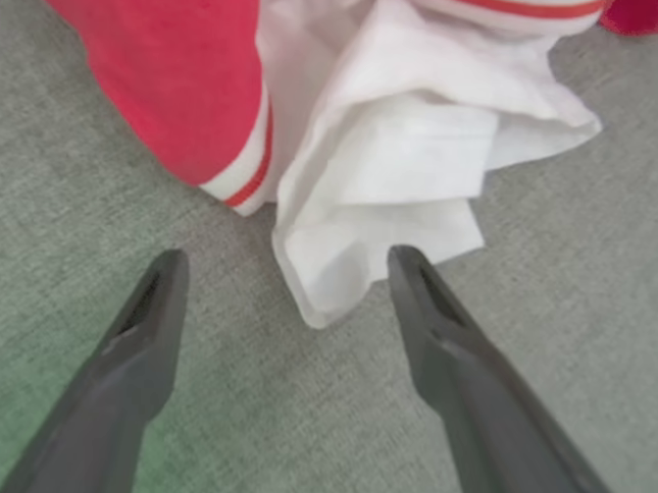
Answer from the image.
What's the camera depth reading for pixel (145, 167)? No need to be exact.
The estimated depth of pixel (145, 167) from the camera is 11 centimeters.
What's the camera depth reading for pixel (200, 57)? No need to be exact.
The estimated depth of pixel (200, 57) from the camera is 8 centimeters.
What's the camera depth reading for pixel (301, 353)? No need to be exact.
The estimated depth of pixel (301, 353) from the camera is 12 centimeters.
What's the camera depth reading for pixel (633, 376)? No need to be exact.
The estimated depth of pixel (633, 376) from the camera is 15 centimeters.
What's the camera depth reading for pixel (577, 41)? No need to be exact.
The estimated depth of pixel (577, 41) from the camera is 15 centimeters.
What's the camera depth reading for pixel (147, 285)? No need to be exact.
The estimated depth of pixel (147, 285) from the camera is 9 centimeters.
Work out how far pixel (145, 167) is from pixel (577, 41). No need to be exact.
Measured point to point, pixel (145, 167) and pixel (577, 41) are 13 centimeters apart.
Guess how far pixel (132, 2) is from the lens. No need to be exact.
The distance from the camera to pixel (132, 2) is 7 centimeters.
